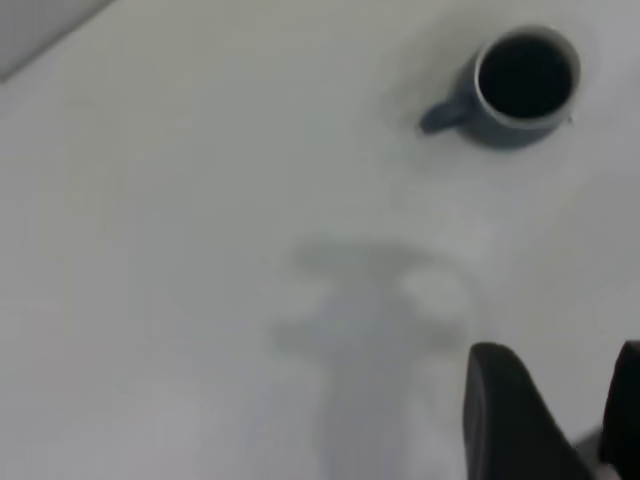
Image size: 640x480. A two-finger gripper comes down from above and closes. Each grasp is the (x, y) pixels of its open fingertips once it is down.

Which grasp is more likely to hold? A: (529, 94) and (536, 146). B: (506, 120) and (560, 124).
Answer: A

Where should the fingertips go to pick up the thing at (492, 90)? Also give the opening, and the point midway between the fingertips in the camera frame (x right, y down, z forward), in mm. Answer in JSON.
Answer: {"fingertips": [[505, 25], [512, 139]], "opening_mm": 90, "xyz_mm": [143, -130, 485]}

